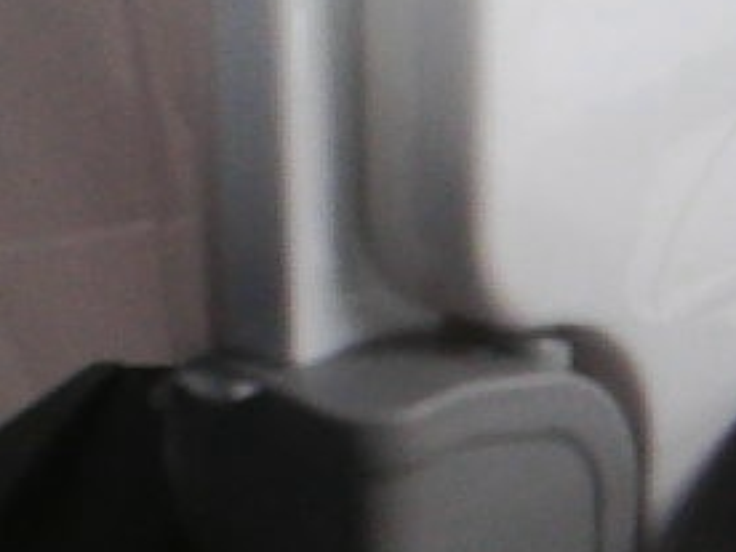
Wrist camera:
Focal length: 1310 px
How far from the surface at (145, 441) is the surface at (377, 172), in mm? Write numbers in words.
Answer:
Twenty-six millimetres
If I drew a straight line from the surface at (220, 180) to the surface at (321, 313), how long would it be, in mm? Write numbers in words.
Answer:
Twelve millimetres
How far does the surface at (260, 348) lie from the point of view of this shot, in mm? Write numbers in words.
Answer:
Ninety-six millimetres
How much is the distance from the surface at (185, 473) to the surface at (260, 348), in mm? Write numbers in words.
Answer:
Ten millimetres
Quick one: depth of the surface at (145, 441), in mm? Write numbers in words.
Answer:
Ninety-seven millimetres
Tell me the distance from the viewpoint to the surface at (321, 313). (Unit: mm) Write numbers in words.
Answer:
Ninety-five millimetres
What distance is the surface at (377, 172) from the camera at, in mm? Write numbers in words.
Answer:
Ninety-two millimetres
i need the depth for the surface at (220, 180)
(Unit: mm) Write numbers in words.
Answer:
Ninety-three millimetres
